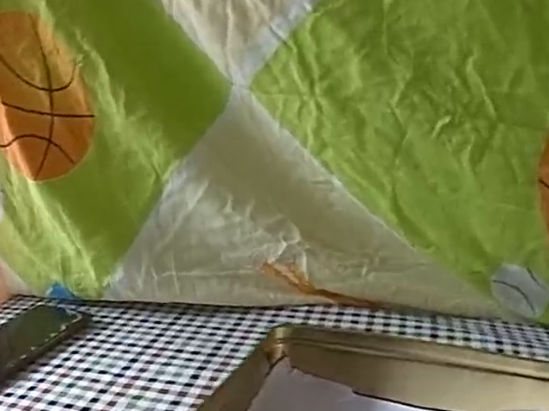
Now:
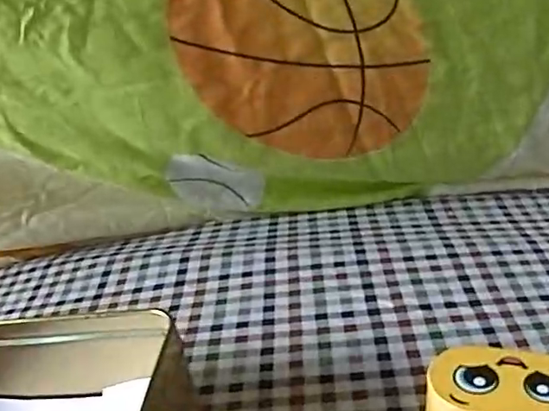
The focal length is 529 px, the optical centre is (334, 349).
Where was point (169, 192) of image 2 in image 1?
[486, 288]
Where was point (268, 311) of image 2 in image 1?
out of view
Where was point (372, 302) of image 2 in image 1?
out of view
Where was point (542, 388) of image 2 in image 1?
out of view
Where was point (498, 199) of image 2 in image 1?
out of view
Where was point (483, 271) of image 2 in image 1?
out of view
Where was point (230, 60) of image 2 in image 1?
out of view
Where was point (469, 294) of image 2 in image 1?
out of view
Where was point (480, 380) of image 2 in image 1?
out of view
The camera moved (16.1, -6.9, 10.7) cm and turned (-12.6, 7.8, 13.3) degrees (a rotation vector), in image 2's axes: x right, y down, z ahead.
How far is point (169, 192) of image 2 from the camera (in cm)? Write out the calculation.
In image 1: (486, 288)
Lens distortion: too large to triangulate
Estimated depth ≈ 33.7 cm
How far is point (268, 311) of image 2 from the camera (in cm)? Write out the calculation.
In image 1: out of view, so can't triangulate
Estimated depth ≈ 28.3 cm
